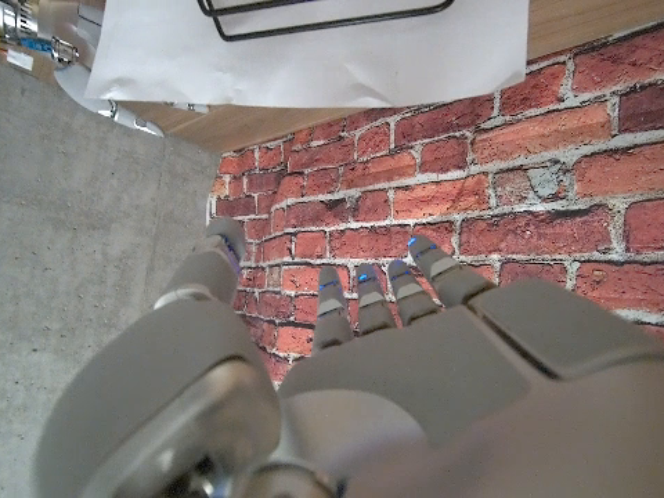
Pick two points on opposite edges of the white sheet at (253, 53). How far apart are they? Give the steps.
Actual span ≈ 24.9 cm
Edges: (97, 53), (524, 53)
Span in the image = 524 − 97 = 427 px
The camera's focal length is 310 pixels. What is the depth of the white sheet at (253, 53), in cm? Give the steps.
Depth = focal length × actual span ÷ span in the image = 310 × 24.9 ÷ 427 = 18.1 cm
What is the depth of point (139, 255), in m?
0.843
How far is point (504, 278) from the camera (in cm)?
47.8
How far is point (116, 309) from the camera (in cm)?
81.3
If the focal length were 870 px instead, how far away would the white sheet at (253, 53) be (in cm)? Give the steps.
Depth = focal length × actual span ÷ span in the image = 870 × 24.9 ÷ 427 = 50.7 cm
